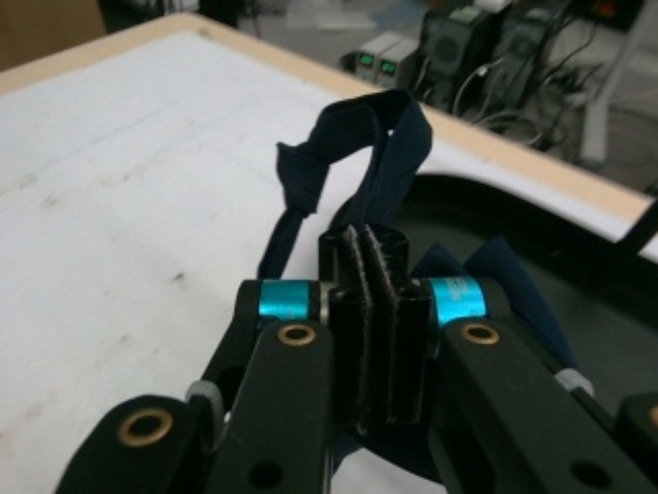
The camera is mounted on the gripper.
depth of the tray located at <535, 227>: 297 millimetres
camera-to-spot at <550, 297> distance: 280 millimetres
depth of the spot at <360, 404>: 84 millimetres
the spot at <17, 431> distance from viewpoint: 208 millimetres
